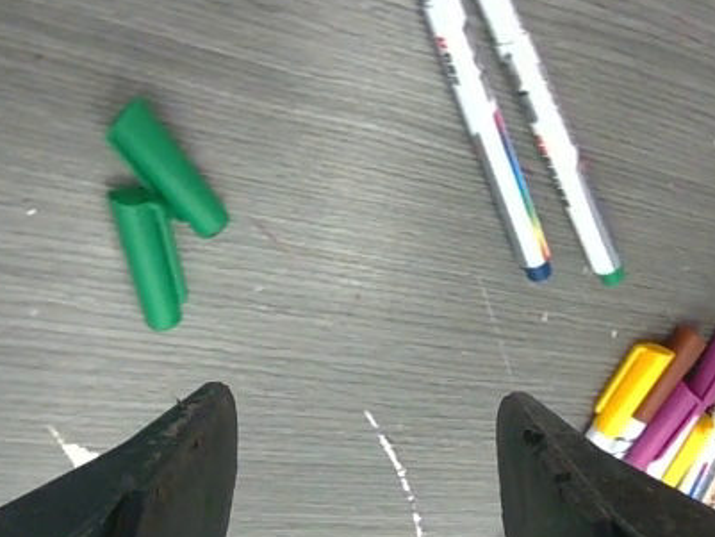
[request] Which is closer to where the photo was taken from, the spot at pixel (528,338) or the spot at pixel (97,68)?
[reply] the spot at pixel (97,68)
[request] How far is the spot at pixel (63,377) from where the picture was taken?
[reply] Estimated at 23.2 centimetres.
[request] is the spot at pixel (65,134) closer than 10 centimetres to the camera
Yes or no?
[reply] No.
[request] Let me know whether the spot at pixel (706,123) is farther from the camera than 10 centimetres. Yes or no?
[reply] Yes.
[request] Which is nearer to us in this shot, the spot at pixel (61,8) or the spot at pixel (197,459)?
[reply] The spot at pixel (197,459), I think.
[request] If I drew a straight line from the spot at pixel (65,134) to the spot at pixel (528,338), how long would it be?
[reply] I get 17.0 centimetres.
